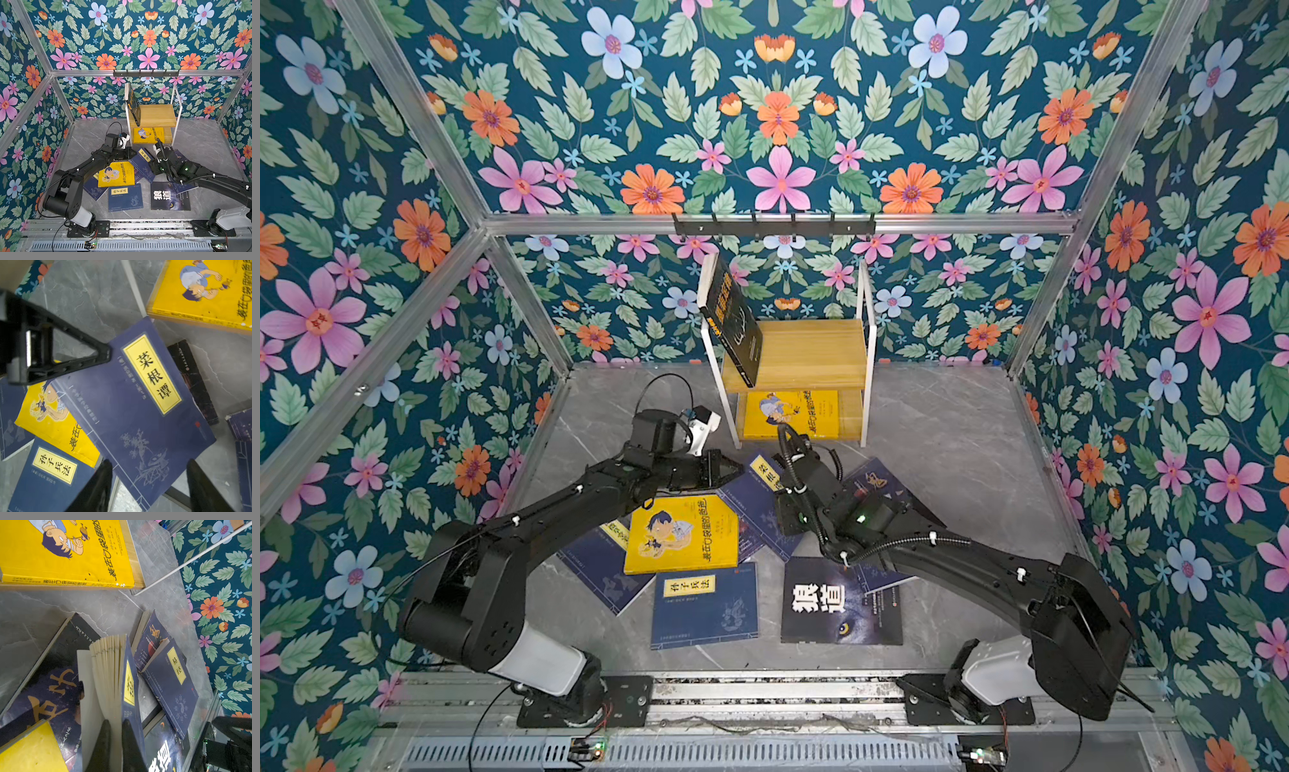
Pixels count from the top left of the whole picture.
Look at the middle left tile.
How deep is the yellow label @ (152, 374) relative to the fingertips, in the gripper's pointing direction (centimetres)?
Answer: 10
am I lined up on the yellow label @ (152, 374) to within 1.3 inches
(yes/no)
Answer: yes
